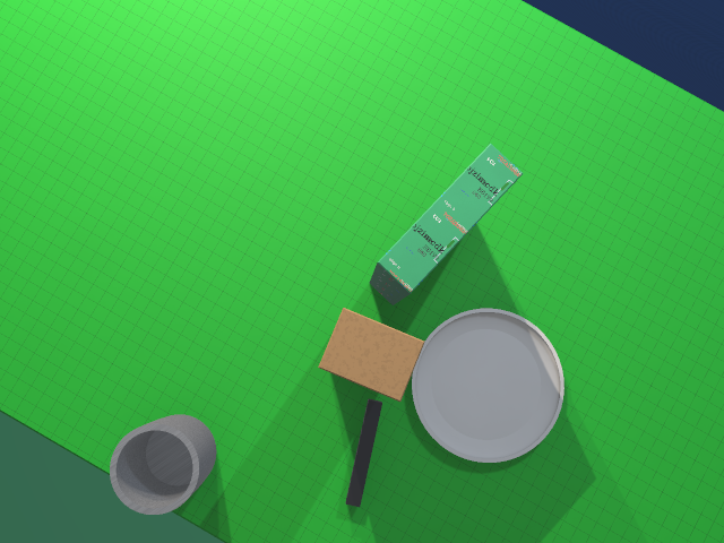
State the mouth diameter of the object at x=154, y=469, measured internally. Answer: 0.058 m
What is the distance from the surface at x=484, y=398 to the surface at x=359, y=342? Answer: 0.218 m
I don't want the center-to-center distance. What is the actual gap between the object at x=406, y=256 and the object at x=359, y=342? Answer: 0.025 m
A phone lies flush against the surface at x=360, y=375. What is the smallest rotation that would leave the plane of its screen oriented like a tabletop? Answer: 0°
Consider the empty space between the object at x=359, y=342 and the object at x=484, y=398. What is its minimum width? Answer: 0.016 m
